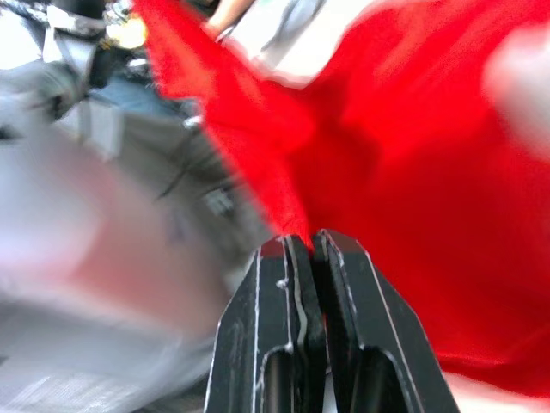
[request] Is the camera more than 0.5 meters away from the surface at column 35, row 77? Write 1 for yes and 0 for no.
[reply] 0
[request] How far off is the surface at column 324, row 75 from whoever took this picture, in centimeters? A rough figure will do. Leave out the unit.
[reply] 30
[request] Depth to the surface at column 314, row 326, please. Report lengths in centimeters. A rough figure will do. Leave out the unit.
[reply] 6
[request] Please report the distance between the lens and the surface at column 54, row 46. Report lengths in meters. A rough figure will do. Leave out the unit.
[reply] 0.35
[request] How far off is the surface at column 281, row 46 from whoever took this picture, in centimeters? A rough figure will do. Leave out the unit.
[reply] 53
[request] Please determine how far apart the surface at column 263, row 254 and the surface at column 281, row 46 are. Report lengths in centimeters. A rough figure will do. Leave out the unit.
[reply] 53
